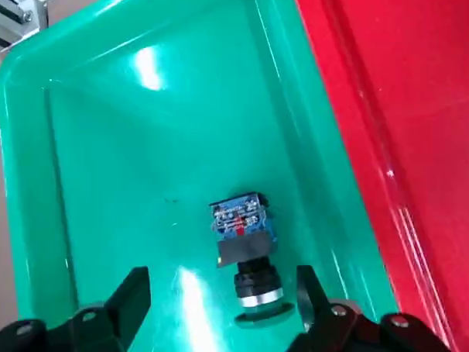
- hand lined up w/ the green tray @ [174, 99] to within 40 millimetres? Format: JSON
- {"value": false}
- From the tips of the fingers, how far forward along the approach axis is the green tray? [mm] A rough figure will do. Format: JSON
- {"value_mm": 99}
